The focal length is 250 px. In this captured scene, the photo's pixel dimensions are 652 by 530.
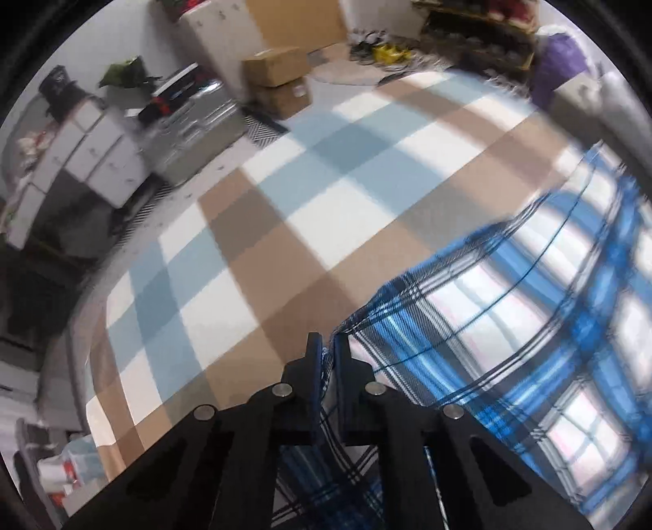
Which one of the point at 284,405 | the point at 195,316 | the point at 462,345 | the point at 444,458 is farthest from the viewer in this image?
the point at 195,316

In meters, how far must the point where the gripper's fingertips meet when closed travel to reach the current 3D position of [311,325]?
0.03

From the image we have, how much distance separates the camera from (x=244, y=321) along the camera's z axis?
16.6 cm

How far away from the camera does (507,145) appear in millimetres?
161

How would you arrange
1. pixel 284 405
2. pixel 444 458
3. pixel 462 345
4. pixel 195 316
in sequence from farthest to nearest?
pixel 195 316
pixel 462 345
pixel 284 405
pixel 444 458

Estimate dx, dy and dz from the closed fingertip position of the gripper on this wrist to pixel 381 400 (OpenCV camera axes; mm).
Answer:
(18, 4, -61)

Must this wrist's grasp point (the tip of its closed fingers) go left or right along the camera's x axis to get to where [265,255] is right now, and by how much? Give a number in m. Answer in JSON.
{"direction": "left", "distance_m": 0.043}

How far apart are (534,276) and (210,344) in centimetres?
23.2

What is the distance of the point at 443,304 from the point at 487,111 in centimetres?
21.9

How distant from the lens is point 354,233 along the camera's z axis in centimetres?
17.5

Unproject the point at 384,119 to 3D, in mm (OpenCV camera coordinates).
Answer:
(60, -156, 207)

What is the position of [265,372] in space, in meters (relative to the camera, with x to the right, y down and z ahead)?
(-0.037, 0.061, 0.149)

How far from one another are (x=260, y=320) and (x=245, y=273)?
3.8cm

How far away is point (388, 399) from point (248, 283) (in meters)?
0.13

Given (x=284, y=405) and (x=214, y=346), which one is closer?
(x=284, y=405)

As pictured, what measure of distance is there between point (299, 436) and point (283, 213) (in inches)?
6.48

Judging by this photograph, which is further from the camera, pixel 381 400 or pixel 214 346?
pixel 214 346

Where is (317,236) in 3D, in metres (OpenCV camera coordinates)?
(-0.005, -0.030, 0.181)

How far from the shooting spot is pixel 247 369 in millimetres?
151

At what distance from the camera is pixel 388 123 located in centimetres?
20.4

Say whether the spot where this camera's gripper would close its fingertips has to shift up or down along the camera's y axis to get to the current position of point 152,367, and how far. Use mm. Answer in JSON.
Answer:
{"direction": "down", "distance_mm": 43}

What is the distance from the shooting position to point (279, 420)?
2.59 inches

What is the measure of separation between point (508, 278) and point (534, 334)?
42mm

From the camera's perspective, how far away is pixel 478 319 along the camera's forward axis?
13.0cm

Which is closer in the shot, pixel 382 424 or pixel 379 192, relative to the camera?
pixel 382 424

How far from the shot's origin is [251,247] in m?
0.19

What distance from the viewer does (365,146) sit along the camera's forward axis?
7.96 inches
